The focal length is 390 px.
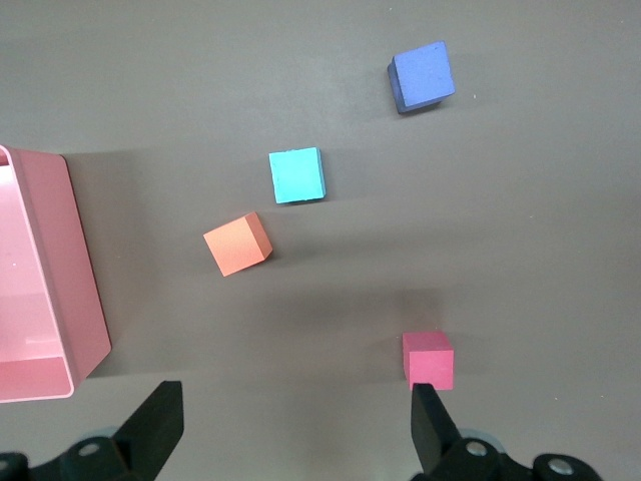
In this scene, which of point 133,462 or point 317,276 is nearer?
point 133,462

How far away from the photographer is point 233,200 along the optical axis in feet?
1.76

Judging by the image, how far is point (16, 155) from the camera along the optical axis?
17.30 inches

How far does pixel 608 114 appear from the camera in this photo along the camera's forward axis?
0.49m

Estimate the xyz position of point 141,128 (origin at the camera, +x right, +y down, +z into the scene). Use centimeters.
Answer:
(-24.5, -15.6, 51.9)

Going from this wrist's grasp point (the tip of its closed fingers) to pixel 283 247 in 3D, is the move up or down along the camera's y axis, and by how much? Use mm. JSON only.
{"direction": "up", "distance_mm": 59}

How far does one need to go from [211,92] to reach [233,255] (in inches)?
8.46

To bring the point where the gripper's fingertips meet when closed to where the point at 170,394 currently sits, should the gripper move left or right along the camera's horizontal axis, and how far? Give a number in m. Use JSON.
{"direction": "left", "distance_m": 0.045}

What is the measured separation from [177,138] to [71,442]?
1.739 feet

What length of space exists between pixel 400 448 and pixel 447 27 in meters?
0.61

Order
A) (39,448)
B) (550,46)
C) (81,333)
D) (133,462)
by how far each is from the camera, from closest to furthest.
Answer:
1. (133,462)
2. (550,46)
3. (81,333)
4. (39,448)

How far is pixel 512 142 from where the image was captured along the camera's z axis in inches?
19.88

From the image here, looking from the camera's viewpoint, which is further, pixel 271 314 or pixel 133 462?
pixel 271 314

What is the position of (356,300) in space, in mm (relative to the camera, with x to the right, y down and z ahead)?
(47, 80, 562)

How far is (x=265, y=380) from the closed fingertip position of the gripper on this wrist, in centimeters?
46.2

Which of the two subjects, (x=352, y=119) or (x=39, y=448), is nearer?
(x=352, y=119)

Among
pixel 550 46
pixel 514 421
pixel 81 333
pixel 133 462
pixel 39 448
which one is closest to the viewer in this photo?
pixel 133 462

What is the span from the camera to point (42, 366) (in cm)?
57.4

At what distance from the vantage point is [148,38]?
1.620ft

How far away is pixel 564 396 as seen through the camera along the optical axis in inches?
22.97

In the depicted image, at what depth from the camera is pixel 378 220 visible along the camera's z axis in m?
0.54

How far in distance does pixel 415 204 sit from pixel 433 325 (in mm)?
179

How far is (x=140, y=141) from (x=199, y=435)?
1.512 feet

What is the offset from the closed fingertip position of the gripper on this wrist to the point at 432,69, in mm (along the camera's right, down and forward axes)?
(132, -258, 267)

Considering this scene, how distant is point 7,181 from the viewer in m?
0.54

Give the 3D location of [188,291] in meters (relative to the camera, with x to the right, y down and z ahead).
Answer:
(-0.198, 0.068, 0.568)

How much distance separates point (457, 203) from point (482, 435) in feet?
1.21
